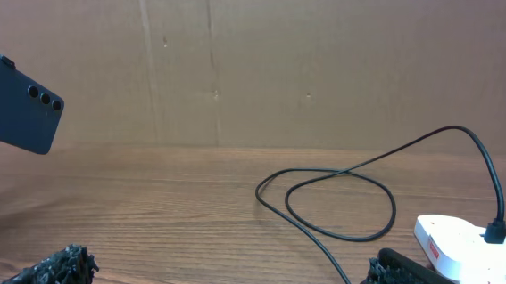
Input: Distance from the end of the fingers to the socket located at 465,247, please.
Output: The socket located at 465,247 sits 29.6 cm from the gripper's fingertips.
